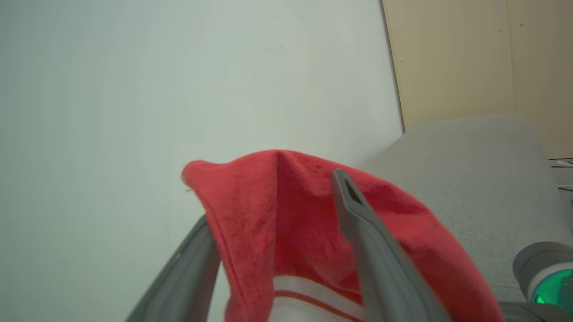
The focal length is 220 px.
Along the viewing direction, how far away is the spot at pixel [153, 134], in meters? Around 0.442 m.
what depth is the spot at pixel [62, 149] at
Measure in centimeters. Around 33.9 cm.
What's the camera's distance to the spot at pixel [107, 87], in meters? Around 0.386 m.
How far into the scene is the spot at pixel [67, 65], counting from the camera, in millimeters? Around 344 mm.
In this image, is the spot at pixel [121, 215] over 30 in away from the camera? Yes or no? No.
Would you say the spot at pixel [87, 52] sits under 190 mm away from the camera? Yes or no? No.
